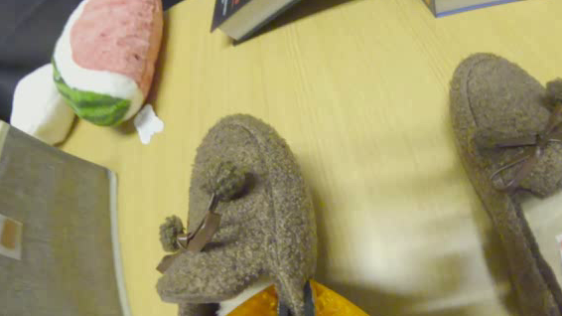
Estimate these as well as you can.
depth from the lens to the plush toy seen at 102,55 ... 33.5 centimeters.
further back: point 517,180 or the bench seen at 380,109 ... The bench seen at 380,109.
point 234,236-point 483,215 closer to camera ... Point 234,236.
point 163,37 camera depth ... 48.2 centimeters.
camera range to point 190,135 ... 35.3 centimeters.
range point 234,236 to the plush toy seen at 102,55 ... 33.2 centimeters.
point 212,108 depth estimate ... 35.6 centimeters.
